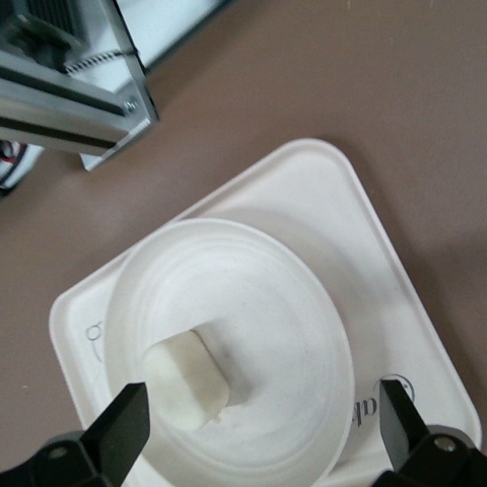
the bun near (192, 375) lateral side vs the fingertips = Left
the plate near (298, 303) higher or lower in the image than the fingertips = Higher
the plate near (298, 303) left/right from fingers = 0.7 in to the right
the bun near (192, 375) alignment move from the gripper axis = 2.2 in to the left, 1.6 in down
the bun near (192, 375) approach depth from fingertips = 3.9 in
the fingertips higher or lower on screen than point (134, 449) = Higher
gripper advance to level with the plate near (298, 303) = 3.8 in
